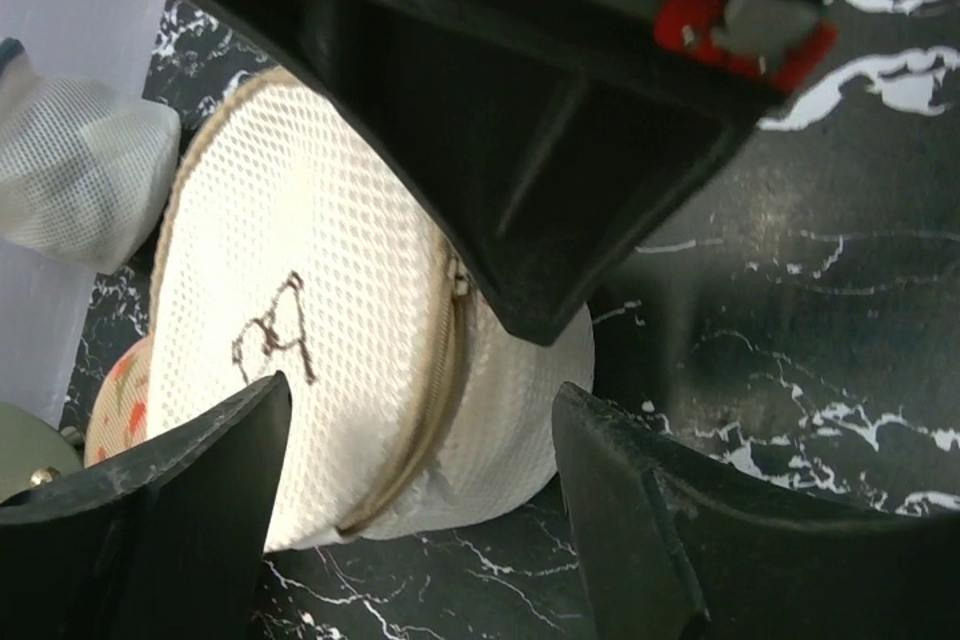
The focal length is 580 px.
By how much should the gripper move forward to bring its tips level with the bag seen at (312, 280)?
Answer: About 4.2 cm.
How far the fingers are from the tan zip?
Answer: About 1.2 cm.
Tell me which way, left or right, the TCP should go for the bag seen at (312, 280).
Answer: Left.
